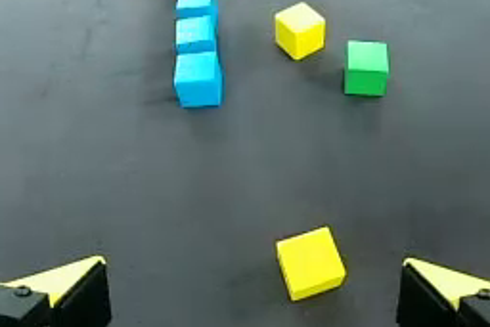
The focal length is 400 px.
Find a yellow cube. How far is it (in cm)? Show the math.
Pixel: (311, 266)
Edges: (282, 273), (339, 254)
Apparent size = sqrt((339 - 282)^2 + (273 - 254)^2) = 60 px
Actual size ≈ 3.2 cm
Depth = focal length * actual size / apparent size = 400 * 3.2 / 60 = 21.3 cm
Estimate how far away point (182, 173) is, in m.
0.28
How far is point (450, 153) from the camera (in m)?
0.27
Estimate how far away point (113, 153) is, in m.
0.29
